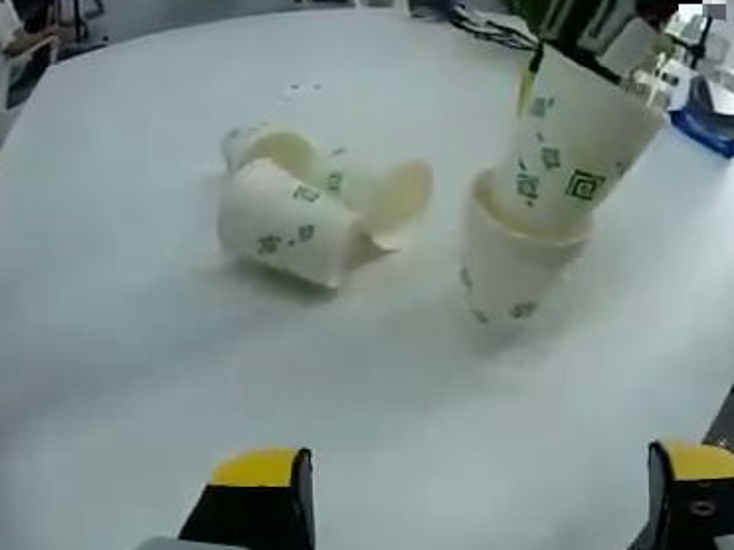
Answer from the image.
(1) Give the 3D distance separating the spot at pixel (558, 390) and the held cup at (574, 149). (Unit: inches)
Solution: 6.0 inches
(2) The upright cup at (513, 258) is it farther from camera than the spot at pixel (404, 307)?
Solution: no
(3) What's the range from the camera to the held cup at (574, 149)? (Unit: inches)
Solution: 6.6 inches
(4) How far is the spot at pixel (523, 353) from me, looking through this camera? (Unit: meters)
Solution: 0.260 meters
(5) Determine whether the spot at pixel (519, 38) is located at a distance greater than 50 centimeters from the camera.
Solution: yes
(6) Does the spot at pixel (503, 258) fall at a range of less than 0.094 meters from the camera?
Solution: no
